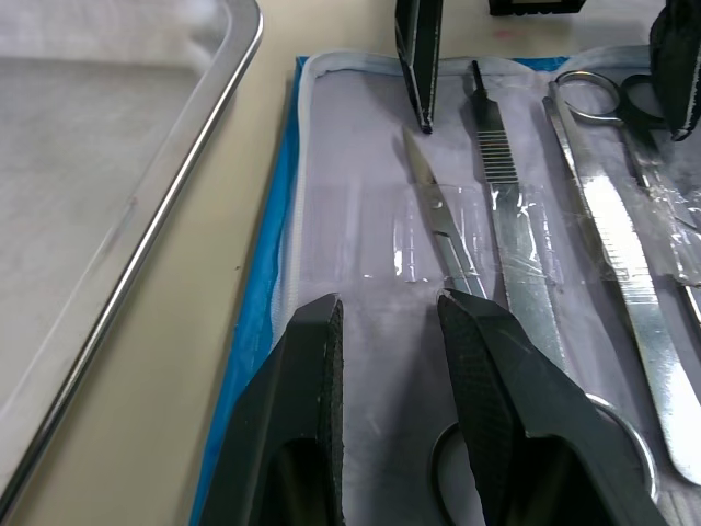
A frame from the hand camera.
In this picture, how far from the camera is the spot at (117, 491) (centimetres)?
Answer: 9
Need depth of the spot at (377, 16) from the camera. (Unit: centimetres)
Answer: 18
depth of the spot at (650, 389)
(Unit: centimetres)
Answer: 9
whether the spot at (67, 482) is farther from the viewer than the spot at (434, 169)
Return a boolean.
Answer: False
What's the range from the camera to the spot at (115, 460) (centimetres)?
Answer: 10
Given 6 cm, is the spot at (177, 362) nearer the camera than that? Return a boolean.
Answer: False
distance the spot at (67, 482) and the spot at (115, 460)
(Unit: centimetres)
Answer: 1
